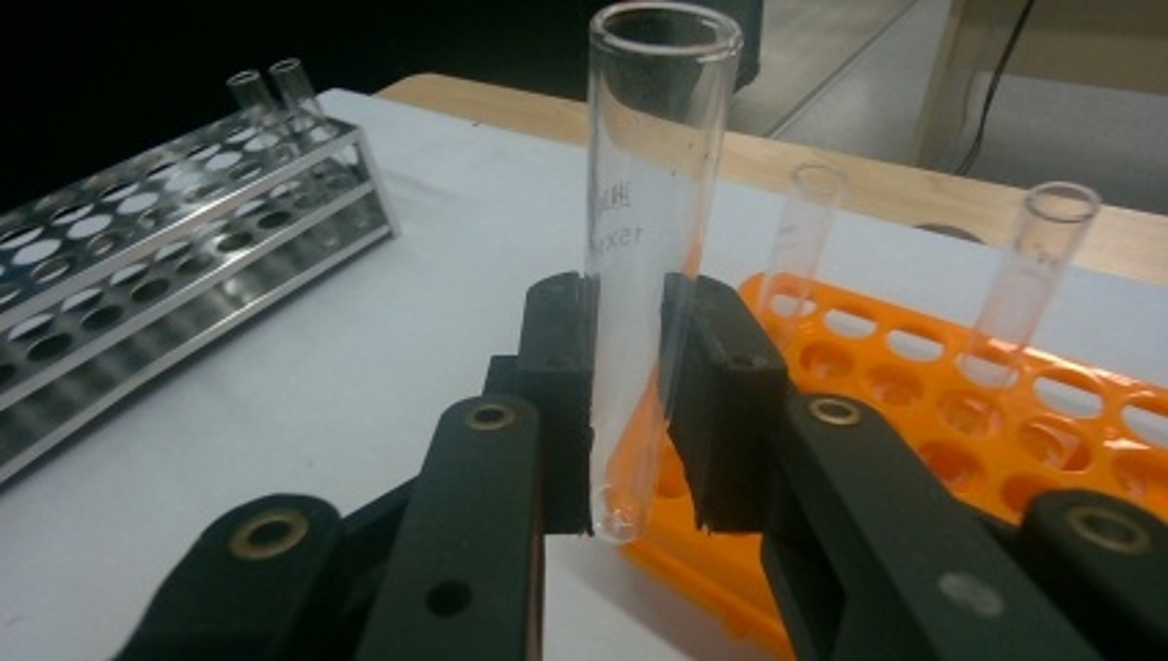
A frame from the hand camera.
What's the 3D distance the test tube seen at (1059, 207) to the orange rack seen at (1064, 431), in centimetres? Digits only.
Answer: 7.2
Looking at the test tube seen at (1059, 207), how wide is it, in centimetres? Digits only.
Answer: 1.5
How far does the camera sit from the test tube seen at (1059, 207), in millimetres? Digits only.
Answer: 146
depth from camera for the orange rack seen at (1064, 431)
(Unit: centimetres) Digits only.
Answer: 17.7
